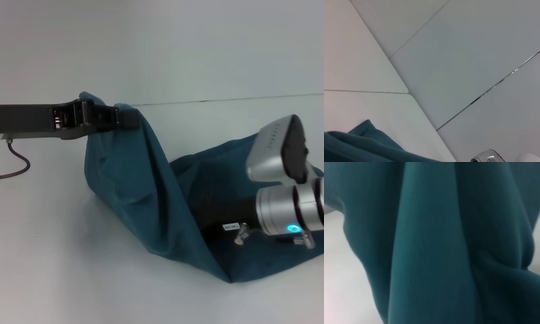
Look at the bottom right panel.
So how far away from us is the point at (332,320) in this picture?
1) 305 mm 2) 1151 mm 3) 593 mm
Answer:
1) 305 mm
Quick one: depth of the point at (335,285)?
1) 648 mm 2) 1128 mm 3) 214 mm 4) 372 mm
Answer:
4) 372 mm
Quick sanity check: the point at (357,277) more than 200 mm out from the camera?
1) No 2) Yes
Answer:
2) Yes
